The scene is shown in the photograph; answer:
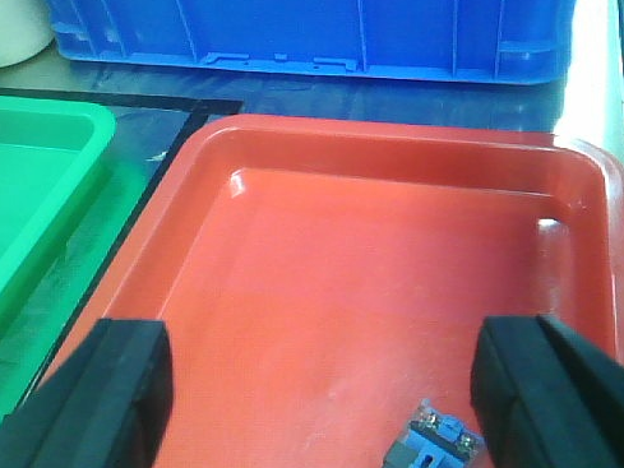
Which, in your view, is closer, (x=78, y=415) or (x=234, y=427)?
(x=78, y=415)

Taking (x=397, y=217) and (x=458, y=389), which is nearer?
(x=458, y=389)

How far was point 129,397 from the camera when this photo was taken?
9.8 cm

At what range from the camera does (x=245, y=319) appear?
33.9 cm

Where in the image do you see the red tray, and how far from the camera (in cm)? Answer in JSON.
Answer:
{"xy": [338, 267], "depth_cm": 35.2}

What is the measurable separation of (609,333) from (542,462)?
8.61 inches

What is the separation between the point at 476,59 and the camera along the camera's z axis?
1.382 ft

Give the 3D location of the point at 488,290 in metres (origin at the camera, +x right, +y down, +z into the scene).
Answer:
(0.091, 0.029, 0.328)

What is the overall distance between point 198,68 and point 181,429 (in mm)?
301

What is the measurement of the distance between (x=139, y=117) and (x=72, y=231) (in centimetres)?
11.3

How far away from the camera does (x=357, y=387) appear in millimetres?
304

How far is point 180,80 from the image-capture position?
494 mm

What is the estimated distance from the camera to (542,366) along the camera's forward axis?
0.099 m

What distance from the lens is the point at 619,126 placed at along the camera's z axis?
387mm

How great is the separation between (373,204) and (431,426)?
0.153 meters

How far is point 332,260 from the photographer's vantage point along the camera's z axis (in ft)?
1.164

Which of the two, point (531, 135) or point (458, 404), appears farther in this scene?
point (531, 135)

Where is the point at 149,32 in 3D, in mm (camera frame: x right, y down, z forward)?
(-126, -157, 487)
